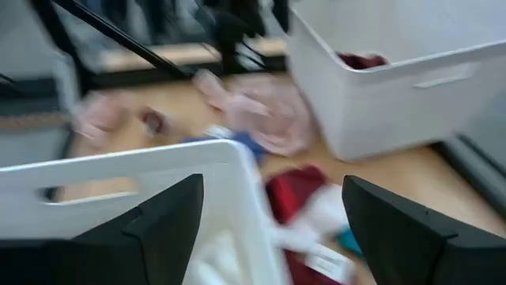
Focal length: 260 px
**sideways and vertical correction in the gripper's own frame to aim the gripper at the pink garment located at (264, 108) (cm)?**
1.6 centimeters to the right, then 6.4 centimeters down

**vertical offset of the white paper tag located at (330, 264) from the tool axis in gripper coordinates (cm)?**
22.5 centimeters down

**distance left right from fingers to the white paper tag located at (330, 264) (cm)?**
9.9 centimeters to the right

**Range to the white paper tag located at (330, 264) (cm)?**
approximately 35.2 centimeters

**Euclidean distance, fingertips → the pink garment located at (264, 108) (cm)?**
approximately 42.7 centimeters

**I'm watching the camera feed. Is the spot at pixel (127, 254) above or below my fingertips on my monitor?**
below

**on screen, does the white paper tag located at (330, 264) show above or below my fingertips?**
below

